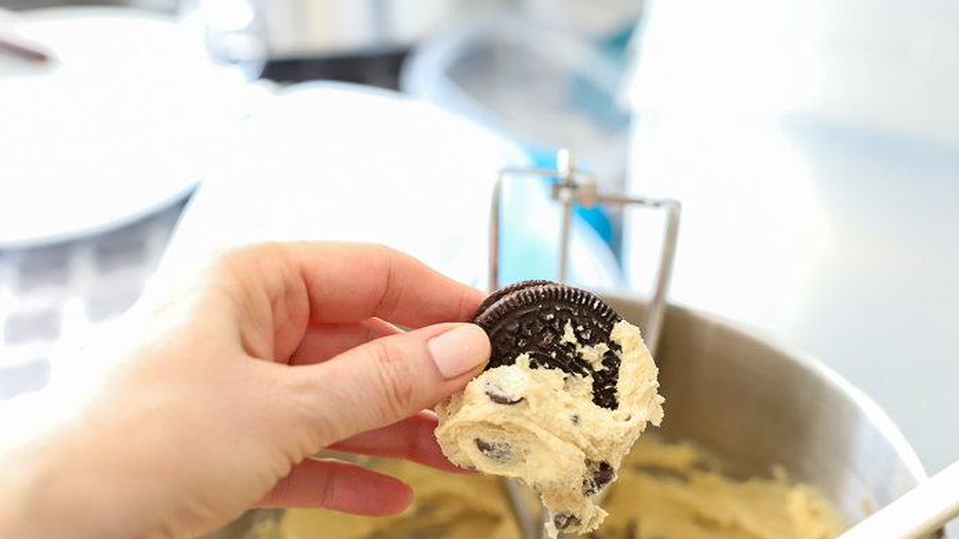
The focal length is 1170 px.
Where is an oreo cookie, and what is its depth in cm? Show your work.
Pixel: (547, 330)
Opposite edges: (485, 301), (619, 361)
Apparent size = sqrt((619 - 485)^2 + (361 - 301)^2) = 147 px
Physical size: about 4.0 cm
Depth = focal length * physical size / apparent size = 1170 * 4.0 / 147 = 31.8 cm
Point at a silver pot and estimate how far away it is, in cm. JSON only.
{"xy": [740, 434], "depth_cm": 41.1}
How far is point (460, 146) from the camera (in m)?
0.507
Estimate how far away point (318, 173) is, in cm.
47.3
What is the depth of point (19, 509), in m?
0.256
